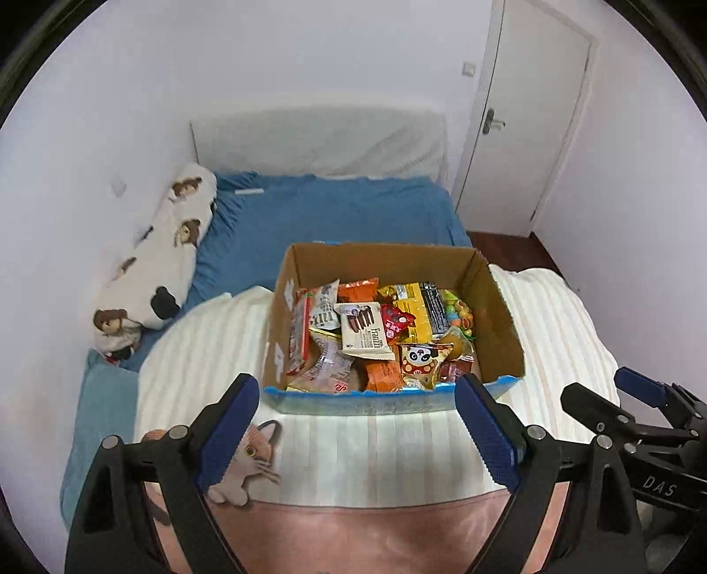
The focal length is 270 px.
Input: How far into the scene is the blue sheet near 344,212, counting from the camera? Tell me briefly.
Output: Roughly 129.3 centimeters from the viewpoint.
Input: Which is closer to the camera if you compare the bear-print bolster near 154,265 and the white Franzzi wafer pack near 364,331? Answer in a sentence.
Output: The closer one is the white Franzzi wafer pack.
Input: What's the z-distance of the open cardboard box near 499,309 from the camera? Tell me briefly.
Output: Looks like 38.9 centimeters.
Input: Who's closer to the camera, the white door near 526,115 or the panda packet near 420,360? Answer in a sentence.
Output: I'd say the panda packet.
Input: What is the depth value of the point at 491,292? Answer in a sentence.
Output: It's about 41.2 centimeters away.
